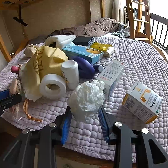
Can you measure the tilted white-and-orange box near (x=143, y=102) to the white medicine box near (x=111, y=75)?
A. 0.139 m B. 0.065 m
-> B
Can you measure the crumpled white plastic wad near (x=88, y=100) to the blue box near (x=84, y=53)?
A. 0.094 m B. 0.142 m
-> B
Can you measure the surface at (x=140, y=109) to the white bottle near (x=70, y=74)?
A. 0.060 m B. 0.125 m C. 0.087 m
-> B
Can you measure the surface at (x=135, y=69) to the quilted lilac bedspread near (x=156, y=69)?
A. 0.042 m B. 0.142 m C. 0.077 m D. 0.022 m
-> C
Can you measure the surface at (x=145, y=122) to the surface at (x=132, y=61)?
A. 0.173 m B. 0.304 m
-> A
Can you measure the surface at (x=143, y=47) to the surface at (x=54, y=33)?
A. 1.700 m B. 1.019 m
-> A
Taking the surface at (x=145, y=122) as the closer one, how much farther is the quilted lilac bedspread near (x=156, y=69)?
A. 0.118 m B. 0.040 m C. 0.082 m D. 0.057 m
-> C
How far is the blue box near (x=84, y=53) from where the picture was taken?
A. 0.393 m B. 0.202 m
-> B
